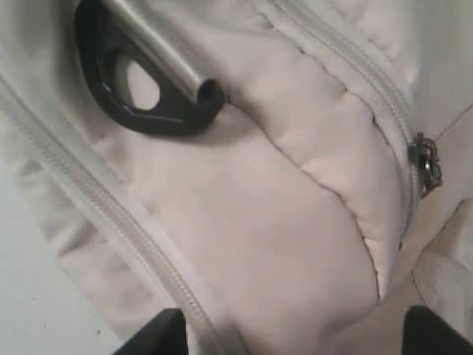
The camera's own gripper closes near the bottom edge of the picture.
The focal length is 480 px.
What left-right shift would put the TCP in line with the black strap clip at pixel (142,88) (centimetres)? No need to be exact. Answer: left by 4
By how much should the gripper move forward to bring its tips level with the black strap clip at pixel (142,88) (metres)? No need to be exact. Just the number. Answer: 0.04
